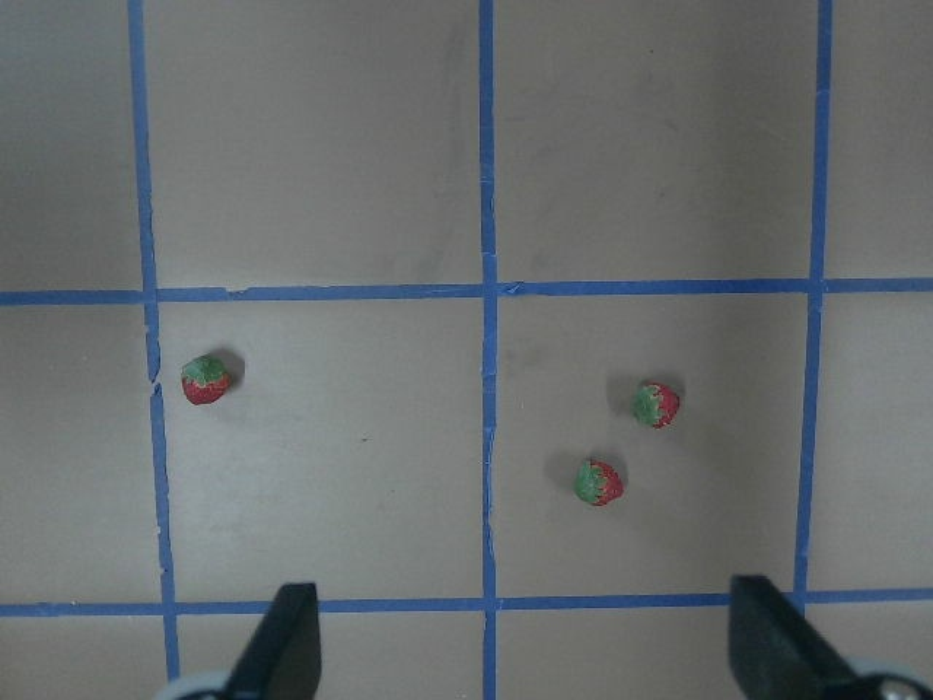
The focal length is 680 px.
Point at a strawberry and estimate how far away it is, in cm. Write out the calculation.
Location: (206, 379)
Edges: (192, 360), (216, 400)
Size in pixels = √((216 − 192)² + (400 − 360)²) = 47 px
True size ≈ 3.2 cm
Distance = focal length × true size ÷ size in pixels = 680 × 3.2 ÷ 47 = 46.3 cm
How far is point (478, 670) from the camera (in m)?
0.53
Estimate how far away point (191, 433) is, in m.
0.50
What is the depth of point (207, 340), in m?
0.49
